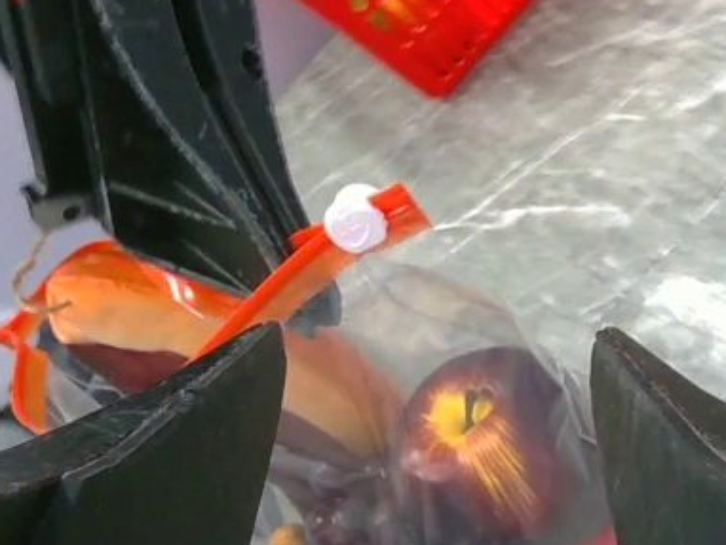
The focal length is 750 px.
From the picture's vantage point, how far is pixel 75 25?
21.3cm

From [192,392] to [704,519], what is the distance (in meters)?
0.069

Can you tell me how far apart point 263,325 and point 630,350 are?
2.67 inches

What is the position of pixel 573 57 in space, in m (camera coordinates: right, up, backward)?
(0.156, 0.160, -0.538)

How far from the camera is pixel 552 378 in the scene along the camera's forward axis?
0.859ft

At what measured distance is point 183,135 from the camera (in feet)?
0.702

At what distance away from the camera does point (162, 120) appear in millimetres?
212

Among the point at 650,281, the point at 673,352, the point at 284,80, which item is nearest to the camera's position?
the point at 673,352

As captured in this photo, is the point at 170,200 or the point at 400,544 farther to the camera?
the point at 400,544

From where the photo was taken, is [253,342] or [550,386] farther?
[550,386]

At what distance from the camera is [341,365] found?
0.255 meters

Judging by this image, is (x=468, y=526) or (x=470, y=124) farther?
(x=470, y=124)

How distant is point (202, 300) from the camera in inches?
9.99

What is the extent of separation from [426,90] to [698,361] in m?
0.326

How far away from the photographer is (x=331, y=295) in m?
0.218

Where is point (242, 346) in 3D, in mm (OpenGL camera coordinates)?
(-20, -13, -132)

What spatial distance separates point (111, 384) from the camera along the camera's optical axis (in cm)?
25.9

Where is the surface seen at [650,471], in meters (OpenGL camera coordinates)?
(0.038, -0.027, -0.097)

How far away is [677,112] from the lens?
449 mm

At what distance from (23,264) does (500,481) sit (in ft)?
2.364

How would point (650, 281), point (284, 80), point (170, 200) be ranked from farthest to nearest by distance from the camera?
point (284, 80) > point (650, 281) > point (170, 200)

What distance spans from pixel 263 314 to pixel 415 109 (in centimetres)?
46.8

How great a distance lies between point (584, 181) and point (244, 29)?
0.310m
